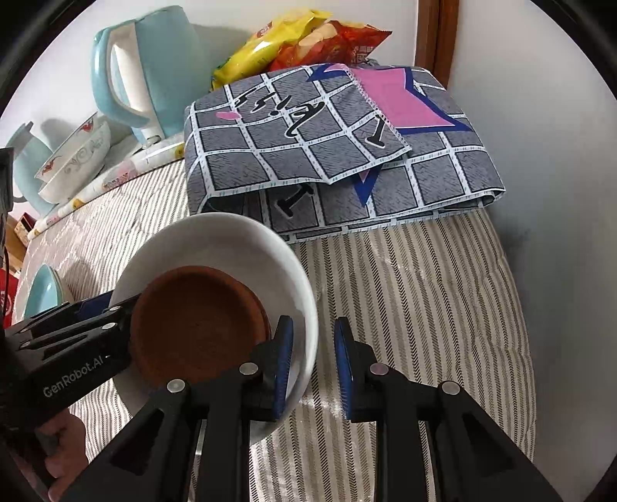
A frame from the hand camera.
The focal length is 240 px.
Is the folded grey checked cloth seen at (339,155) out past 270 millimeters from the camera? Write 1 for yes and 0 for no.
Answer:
0
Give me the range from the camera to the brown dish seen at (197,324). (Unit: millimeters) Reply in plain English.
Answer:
In camera coordinates, the brown dish seen at (197,324) has a depth of 109 millimeters.
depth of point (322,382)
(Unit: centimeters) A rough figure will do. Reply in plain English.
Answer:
From the viewpoint of this photo, point (322,382) is 13 centimeters away.
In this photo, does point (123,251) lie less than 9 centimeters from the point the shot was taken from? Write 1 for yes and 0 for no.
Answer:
0
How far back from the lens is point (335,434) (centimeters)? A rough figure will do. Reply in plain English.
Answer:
From where the picture was taken, point (335,434) is about 12 centimeters away.
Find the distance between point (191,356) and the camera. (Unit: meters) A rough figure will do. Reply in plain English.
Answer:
From where the picture was taken, point (191,356) is about 0.10 meters away.
